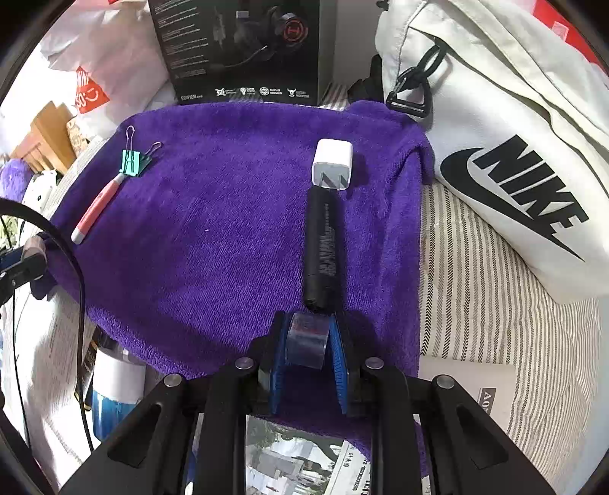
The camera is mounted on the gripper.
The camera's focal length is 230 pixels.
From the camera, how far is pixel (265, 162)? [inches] 7.1
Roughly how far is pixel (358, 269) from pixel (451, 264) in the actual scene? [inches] 2.9
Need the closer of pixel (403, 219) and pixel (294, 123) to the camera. pixel (403, 219)
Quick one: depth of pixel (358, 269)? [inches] 5.5
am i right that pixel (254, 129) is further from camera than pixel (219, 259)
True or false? true
